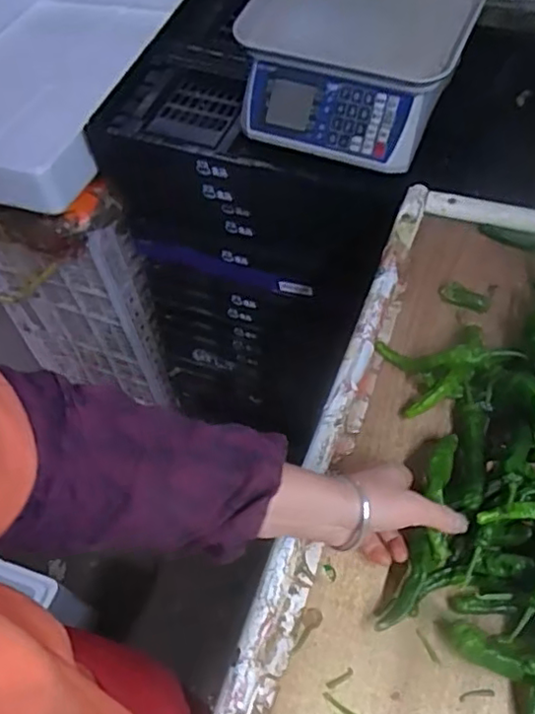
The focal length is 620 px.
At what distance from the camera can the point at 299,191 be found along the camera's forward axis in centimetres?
90.6

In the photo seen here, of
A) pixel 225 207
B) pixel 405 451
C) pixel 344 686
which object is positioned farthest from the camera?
pixel 225 207

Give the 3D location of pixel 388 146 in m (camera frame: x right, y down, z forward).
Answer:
(0.157, -0.259, 0.833)

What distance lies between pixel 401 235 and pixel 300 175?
220 millimetres

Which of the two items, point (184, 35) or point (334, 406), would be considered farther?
point (184, 35)

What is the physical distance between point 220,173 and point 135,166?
0.143 metres

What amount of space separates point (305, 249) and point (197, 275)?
212mm

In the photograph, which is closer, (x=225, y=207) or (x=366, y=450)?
(x=366, y=450)

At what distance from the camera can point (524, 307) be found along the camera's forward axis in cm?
67.2

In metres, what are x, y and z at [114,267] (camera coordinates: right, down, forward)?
(-0.276, -0.152, 1.182)

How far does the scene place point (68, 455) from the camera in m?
0.350

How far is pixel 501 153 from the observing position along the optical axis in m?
0.894

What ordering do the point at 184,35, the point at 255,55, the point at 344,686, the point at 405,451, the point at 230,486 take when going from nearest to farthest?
the point at 230,486 < the point at 344,686 < the point at 405,451 < the point at 255,55 < the point at 184,35

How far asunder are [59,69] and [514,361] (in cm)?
106.4

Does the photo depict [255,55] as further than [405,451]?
Yes

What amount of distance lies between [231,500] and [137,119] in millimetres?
711

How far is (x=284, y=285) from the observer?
1052 millimetres

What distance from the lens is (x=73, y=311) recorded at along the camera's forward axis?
4.456ft

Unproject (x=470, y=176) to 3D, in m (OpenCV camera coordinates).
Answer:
(0.278, -0.237, 0.878)

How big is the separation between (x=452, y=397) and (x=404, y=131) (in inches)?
14.83

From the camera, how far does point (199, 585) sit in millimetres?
1330

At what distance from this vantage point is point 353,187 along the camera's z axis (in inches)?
34.60

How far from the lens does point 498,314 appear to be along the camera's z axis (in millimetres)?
675
